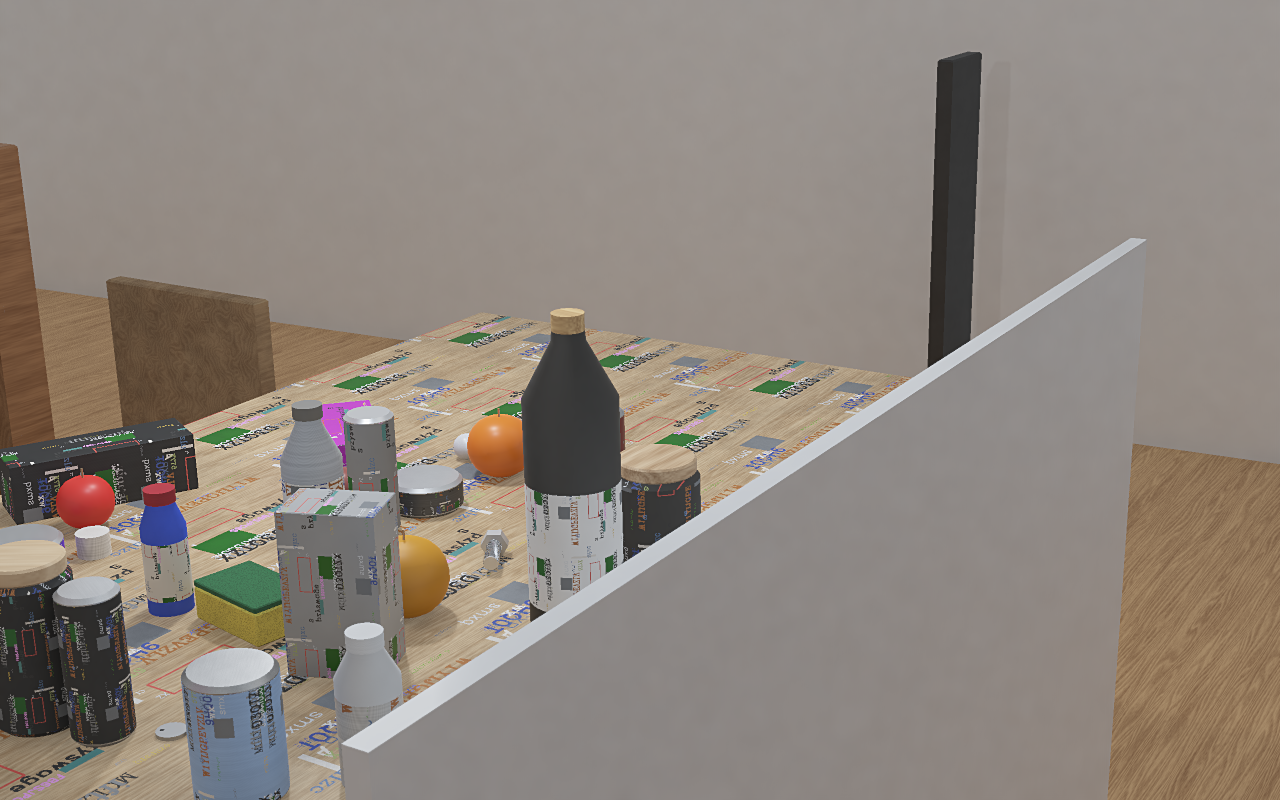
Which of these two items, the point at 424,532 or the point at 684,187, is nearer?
the point at 424,532

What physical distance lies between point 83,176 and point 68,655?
4.880 meters

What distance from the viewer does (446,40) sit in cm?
512.1

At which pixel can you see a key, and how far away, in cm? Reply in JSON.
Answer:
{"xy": [171, 731], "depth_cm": 146.6}

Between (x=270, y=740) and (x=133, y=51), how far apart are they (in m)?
4.798

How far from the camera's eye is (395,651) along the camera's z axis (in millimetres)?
1577

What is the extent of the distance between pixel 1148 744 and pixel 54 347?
3770 millimetres

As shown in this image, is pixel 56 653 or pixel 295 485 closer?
pixel 56 653

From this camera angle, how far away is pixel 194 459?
2.015 m

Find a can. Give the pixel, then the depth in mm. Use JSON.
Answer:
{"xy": [371, 451], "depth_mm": 1839}

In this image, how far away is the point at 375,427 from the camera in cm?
183.3

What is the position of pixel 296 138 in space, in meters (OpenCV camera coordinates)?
(-1.076, -0.819, 5.492)

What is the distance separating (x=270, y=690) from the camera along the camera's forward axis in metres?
1.328

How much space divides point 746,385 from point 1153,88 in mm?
2244

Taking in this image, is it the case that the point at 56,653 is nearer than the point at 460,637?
Yes

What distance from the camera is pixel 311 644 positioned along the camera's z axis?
1553mm

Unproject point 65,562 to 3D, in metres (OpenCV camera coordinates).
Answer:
(-0.478, 0.135, 1.458)

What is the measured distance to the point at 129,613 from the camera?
5.581 feet

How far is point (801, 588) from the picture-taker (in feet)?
4.765
